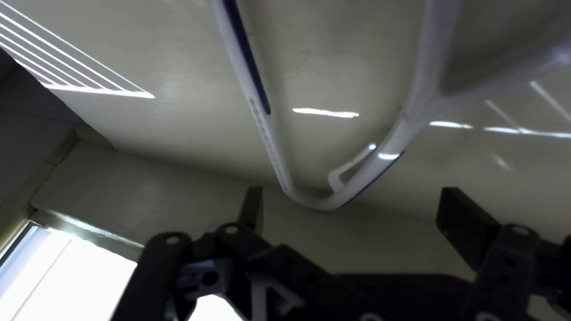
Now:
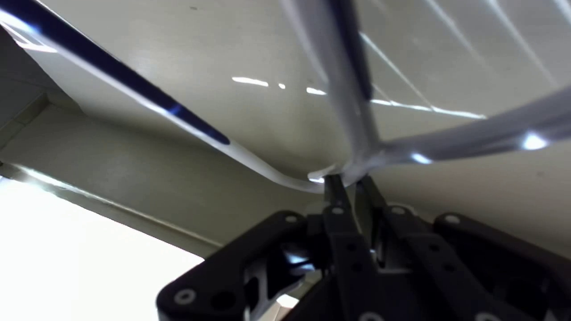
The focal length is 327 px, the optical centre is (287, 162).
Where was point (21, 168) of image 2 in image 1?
[56, 214]
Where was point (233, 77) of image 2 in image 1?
[287, 105]
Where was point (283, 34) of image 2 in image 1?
[363, 50]
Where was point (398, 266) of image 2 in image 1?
on the gripper
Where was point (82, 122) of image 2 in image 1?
[113, 158]
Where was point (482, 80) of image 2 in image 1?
out of view
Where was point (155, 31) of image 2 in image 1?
[189, 60]
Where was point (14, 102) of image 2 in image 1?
[43, 141]
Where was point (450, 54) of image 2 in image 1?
out of view
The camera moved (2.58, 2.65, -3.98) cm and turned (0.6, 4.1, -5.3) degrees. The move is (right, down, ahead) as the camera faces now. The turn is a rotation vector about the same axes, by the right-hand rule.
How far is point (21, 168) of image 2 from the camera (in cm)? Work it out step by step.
Match in image 1: (56, 214)
Lens distortion: small
With the camera's turn undone = (56, 214) rotated by (-0.6, -4.1, 5.3) degrees = (14, 197)
Parallax in y = 197 − 168 = 29 px
Pixels from centre = 197 − 162 = 35 px
Depth = (focal length × move down − pixels from centre × move ahead) / parallax = (327 × 2.65 − 35 × (-3.98)) / 29 = (866.55 − (-139.3)) / 29 = 1005.85 / 29 = 34.7 cm
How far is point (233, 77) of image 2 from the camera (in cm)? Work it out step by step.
Match in image 1: (287, 105)
Lens distortion: small
With the camera's turn undone = (287, 105) rotated by (-0.6, -4.1, 5.3) degrees = (269, 108)
Parallax in x = 269 − 233 = 36 px
Pixels from centre = 269 − 287 = -18 px
Depth = (focal length × move right − pixels from centre × move ahead) / parallax = (327 × 2.58 − (-18) × (-3.98)) / 36 = (843.66 − 71.64) / 36 = 772.02 / 36 = 21.4 cm
